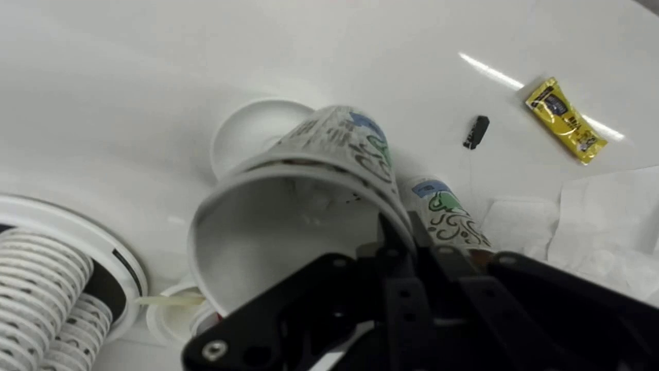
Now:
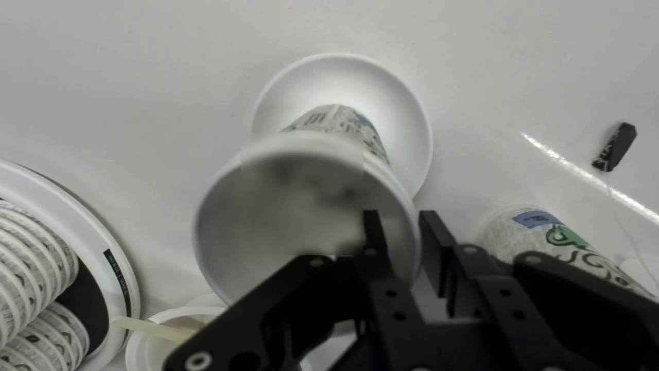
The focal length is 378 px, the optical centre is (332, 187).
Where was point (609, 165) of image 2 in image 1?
[473, 144]
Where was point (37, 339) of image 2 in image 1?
[75, 320]
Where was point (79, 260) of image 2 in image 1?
[93, 260]
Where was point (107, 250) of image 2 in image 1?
[114, 250]
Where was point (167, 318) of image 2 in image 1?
[173, 291]
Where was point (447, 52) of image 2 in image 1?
[350, 80]
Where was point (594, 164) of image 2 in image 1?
[464, 144]
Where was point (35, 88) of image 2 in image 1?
[25, 136]
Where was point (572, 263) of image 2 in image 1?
[439, 224]
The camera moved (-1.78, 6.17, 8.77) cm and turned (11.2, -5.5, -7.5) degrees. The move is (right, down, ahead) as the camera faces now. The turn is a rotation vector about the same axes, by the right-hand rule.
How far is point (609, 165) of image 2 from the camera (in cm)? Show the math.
Match in image 1: (473, 144)
Lens distortion: small
Without the rotation = (473, 144) rotated by (-11.2, 5.5, 7.5) degrees = (516, 240)
Disparity in x = 516 - 609 = -93 px
Pixels from centre = 516 - 332 = 184 px
Depth = (focal length * move right - pixels from centre * move ahead) / disparity = (378 * (-1.78) - 184 * 8.77) / (-93) = (-672.84 - 1613.68) / (-93) = -2286.52 / (-93) = 24.6 cm
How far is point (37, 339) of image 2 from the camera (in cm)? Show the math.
Match in image 1: (75, 320)
Lens distortion: small
Without the rotation = (75, 320) rotated by (-11.2, 5.5, 7.5) degrees = (87, 364)
Disparity in x = 87 - 37 = 50 px
Pixels from centre = 87 - 332 = -245 px
Depth = (focal length * move right - pixels from centre * move ahead) / disparity = (378 * (-1.78) - (-245) * 8.77) / 50 = (-672.84 - (-2148.65)) / 50 = 1475.81 / 50 = 29.5 cm
